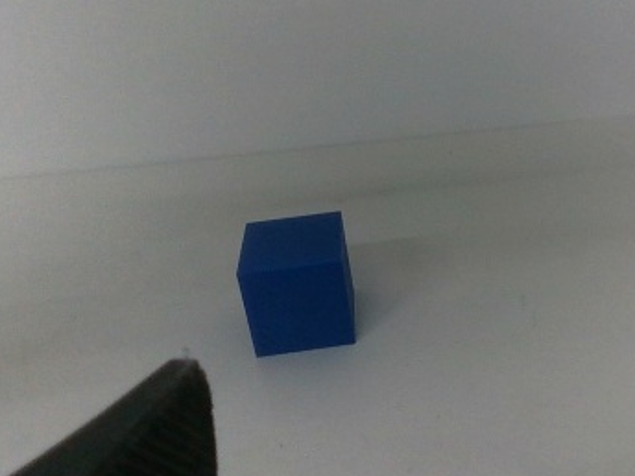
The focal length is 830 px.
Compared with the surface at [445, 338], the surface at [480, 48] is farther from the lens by 17.9 cm.
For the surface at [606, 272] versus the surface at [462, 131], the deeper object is the surface at [462, 131].
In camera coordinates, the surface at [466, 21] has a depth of 58.4 cm.
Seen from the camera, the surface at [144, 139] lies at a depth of 64.5 cm.
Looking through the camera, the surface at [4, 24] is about 60.6 cm away.
